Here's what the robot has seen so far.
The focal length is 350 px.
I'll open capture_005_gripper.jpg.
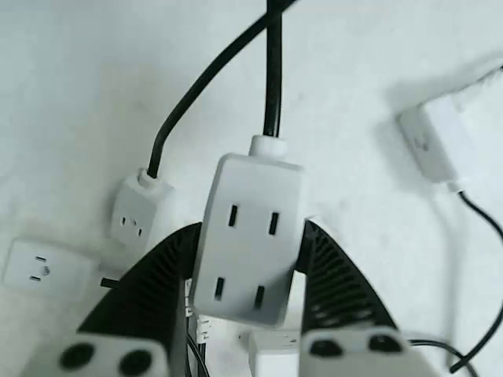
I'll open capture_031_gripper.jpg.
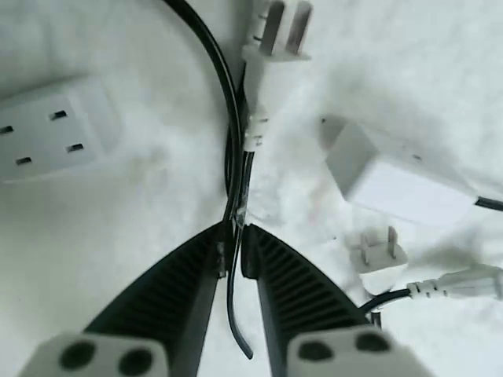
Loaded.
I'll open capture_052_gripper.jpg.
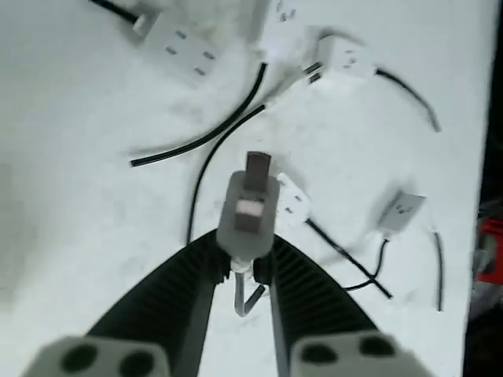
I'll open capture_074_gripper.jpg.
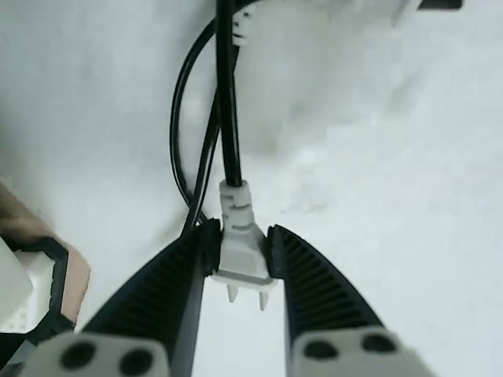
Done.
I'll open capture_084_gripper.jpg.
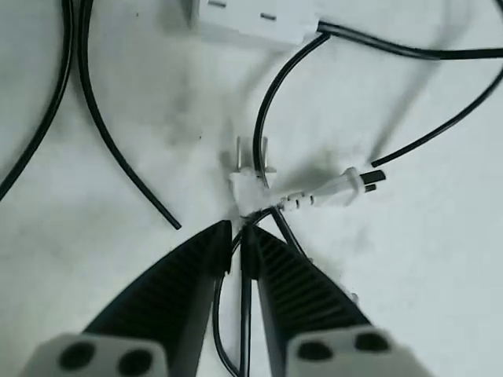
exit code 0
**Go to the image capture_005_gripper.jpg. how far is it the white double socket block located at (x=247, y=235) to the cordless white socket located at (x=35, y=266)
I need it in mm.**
Approximately 166 mm.

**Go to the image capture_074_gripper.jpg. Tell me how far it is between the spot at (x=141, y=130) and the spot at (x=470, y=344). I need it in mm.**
201 mm or so.

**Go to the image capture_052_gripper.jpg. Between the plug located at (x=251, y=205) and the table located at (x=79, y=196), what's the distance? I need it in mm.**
They're about 162 mm apart.

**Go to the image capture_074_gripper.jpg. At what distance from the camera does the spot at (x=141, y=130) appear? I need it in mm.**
It's about 151 mm away.

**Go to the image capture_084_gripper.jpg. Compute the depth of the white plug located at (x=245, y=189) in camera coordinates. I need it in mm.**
Maybe 165 mm.

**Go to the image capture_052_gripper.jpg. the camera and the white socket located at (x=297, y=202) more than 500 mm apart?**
No.

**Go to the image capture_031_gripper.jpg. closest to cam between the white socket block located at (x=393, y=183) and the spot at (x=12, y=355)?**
The white socket block located at (x=393, y=183) is in front.

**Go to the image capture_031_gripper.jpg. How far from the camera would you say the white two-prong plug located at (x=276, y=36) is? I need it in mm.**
116 mm or so.

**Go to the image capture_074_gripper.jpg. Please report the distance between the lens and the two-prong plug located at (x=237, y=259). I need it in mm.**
Estimated at 125 mm.

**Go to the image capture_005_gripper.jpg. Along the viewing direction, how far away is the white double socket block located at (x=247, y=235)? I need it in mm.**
It's roughly 115 mm from the lens.

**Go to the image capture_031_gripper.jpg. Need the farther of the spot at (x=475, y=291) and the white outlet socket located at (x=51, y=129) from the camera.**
The spot at (x=475, y=291), by depth.

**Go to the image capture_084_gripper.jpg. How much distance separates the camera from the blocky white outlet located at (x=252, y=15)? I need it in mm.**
Depth: 150 mm.

